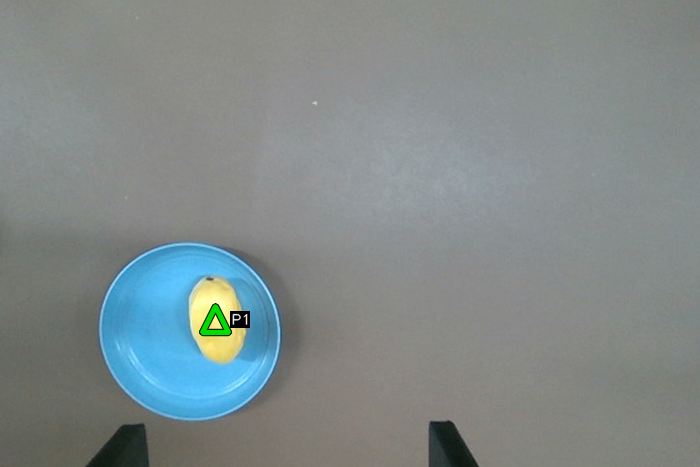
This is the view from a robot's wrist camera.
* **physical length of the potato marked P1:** 0.090 m
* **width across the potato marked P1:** 0.052 m
